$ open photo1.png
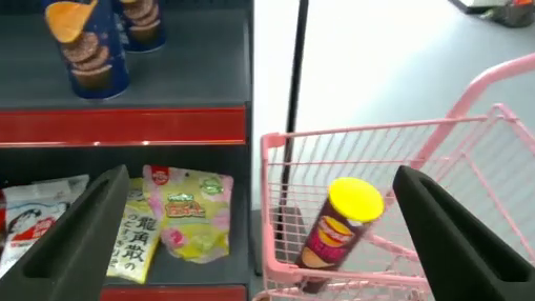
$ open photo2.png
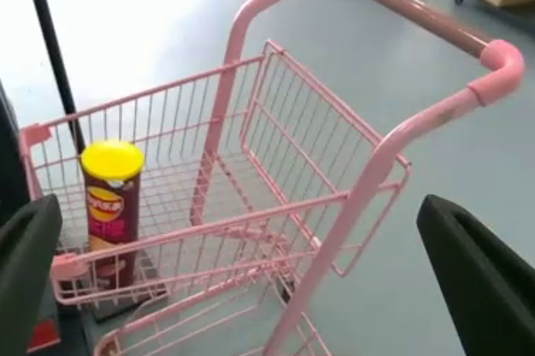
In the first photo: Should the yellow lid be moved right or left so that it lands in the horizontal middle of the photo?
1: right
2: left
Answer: 2: left
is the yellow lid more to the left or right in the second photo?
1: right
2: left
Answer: 2: left
